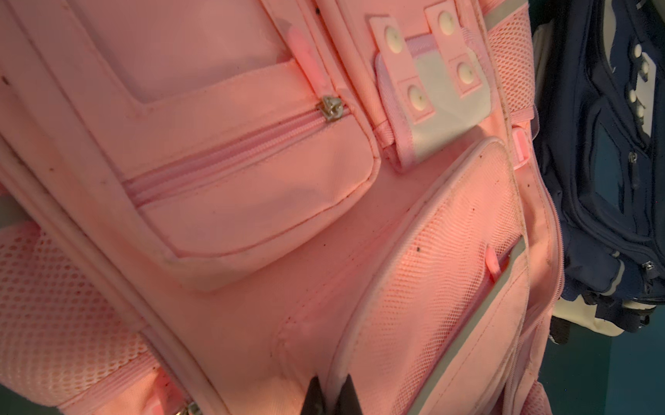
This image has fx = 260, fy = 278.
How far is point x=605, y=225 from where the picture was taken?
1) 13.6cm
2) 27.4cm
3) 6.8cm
2
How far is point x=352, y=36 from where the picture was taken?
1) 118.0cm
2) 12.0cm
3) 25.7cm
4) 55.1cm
2
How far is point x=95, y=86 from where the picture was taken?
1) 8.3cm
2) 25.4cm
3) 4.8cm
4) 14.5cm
1
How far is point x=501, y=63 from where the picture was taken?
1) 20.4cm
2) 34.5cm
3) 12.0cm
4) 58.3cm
1
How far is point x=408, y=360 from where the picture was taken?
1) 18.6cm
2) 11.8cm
2
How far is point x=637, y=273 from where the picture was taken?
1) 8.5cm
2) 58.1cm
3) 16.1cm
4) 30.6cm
4
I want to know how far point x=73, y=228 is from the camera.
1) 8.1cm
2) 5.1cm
1
